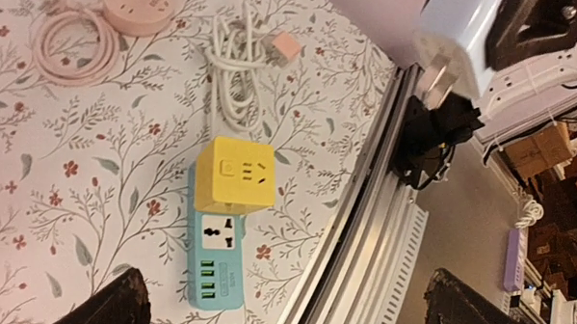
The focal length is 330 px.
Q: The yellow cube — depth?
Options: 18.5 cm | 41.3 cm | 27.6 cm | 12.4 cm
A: 27.6 cm
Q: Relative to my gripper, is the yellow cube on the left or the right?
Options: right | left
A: left
